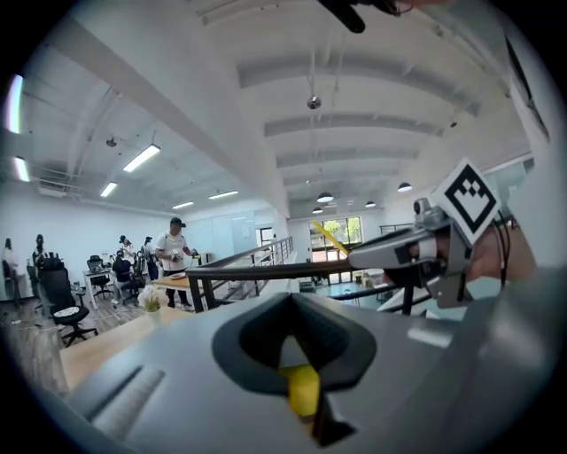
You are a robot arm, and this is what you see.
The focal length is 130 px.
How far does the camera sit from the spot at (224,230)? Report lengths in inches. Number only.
205.0
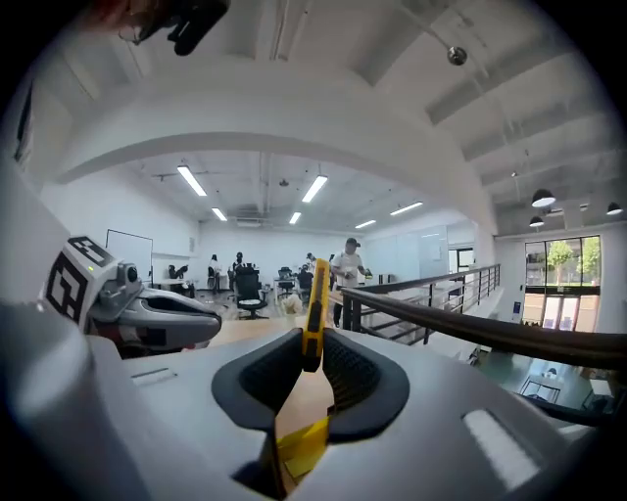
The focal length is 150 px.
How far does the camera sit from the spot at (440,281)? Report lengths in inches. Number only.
64.0
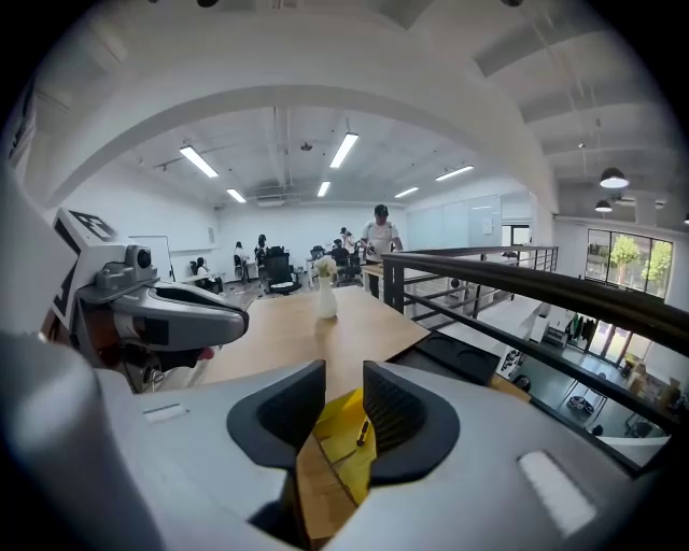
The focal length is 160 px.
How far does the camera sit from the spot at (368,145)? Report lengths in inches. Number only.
133.0
